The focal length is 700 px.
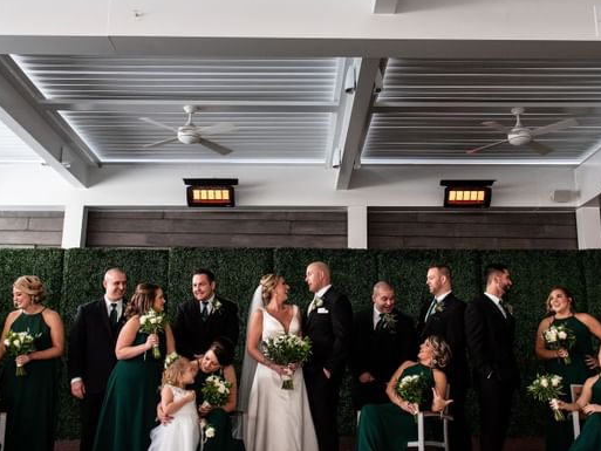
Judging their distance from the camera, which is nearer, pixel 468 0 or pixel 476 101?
pixel 468 0

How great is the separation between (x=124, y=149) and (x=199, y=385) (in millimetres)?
5292

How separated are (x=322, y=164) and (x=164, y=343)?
554 centimetres

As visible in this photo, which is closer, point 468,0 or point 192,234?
point 468,0

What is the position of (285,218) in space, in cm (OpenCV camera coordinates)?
(-23, -11, 1051)

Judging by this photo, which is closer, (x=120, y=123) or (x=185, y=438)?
(x=185, y=438)

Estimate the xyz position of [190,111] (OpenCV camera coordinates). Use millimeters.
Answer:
(-1244, -1286, 7968)

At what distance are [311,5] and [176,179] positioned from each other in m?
5.39

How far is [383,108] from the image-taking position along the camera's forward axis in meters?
7.89

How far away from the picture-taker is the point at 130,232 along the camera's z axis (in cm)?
1055

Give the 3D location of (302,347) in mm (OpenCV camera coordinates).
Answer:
(17, 861, 4987)

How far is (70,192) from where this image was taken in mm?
10292

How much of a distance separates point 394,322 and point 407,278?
2.25 meters

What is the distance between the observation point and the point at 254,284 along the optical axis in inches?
303

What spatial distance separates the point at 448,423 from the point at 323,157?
513 cm

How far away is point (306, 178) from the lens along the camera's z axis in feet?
33.5

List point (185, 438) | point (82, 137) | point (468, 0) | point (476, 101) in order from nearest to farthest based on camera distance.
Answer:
1. point (185, 438)
2. point (468, 0)
3. point (476, 101)
4. point (82, 137)

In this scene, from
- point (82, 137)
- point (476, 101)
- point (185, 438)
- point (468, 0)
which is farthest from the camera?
point (82, 137)

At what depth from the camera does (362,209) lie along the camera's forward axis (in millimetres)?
10149

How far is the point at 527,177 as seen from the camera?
10059mm

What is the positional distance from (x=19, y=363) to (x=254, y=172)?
560 cm

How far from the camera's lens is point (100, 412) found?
5.18 m

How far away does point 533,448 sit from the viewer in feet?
24.5
